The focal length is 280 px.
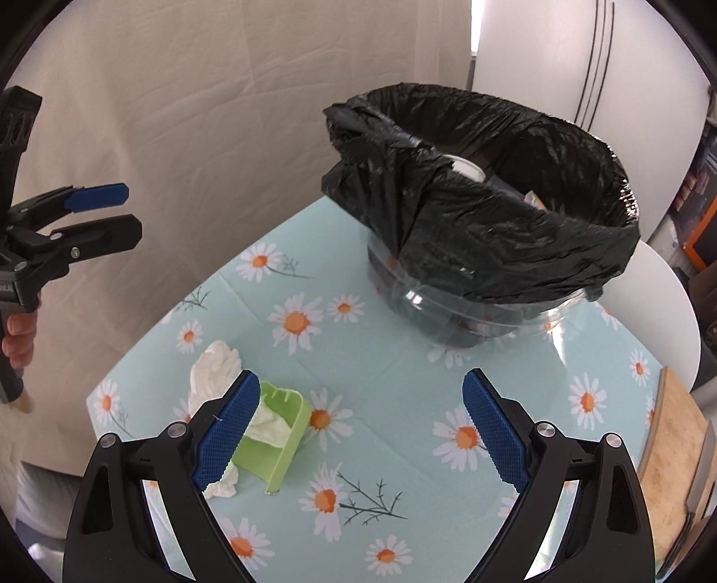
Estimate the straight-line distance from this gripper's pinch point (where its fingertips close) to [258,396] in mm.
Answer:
49

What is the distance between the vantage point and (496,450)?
7.6cm

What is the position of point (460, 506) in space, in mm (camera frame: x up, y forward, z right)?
(-179, 176, 88)

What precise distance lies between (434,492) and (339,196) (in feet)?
0.791

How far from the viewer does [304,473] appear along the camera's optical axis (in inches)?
7.87

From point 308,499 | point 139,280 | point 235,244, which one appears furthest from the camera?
point 235,244

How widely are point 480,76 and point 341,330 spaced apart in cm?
122.5

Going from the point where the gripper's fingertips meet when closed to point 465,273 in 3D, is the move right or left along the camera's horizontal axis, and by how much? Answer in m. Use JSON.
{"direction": "right", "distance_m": 0.056}

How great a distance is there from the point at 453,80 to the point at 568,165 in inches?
35.53

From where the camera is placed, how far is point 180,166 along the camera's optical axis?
14.45 inches

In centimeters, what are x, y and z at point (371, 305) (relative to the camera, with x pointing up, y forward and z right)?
(-0.8, 29.2, 1.5)

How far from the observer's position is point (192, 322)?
28.8 cm

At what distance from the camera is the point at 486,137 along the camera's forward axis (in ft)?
0.834

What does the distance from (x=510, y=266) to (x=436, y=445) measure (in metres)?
0.171

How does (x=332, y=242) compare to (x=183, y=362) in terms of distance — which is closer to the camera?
(x=183, y=362)

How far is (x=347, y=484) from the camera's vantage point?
19.5 centimetres

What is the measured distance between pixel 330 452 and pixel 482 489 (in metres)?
0.141

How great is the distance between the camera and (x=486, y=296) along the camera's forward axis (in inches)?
5.64

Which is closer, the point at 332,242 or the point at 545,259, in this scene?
the point at 545,259

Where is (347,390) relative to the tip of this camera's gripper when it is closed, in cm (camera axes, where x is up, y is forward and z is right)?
(-4.8, 11.3, -1.0)

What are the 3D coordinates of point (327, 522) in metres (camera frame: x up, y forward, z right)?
(-0.188, 0.175, -0.025)

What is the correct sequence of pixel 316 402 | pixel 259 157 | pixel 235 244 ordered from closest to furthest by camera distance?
1. pixel 316 402
2. pixel 259 157
3. pixel 235 244

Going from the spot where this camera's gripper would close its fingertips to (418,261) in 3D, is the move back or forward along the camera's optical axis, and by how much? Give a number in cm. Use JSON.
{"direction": "forward", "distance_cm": 3.1}

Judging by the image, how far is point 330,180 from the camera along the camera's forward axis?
0.165 metres

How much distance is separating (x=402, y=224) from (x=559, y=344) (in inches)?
9.83

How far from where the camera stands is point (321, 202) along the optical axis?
0.395 meters

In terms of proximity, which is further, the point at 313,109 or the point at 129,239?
the point at 313,109
